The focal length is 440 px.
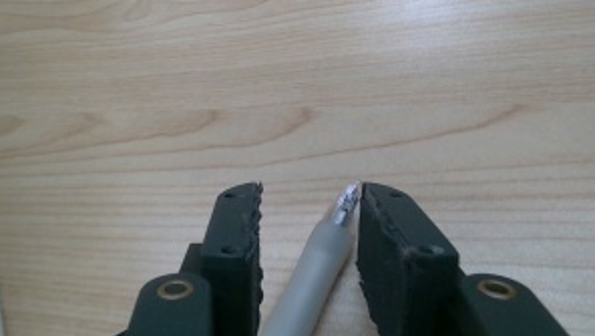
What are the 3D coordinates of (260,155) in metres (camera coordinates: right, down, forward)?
(-0.012, -0.004, 0.145)

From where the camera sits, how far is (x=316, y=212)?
132mm

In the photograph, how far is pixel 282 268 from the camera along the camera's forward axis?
125 millimetres

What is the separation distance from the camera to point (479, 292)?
0.070 meters

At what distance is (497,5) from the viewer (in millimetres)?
160

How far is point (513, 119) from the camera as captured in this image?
137mm

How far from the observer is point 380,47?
6.28 inches

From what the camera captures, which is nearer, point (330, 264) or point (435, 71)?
point (330, 264)

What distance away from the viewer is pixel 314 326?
0.381 ft

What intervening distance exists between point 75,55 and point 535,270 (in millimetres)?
187

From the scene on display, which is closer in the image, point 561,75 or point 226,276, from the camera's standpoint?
point 226,276

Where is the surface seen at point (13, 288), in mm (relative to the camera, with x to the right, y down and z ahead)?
(-93, 39, 135)

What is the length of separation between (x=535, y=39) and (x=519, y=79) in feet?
0.059

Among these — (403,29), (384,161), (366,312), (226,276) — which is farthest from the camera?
(403,29)

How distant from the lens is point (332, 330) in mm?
115

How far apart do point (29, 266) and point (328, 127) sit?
11.0cm

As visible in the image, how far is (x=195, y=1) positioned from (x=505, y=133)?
0.436ft

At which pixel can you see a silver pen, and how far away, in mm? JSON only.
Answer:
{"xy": [312, 276], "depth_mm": 116}
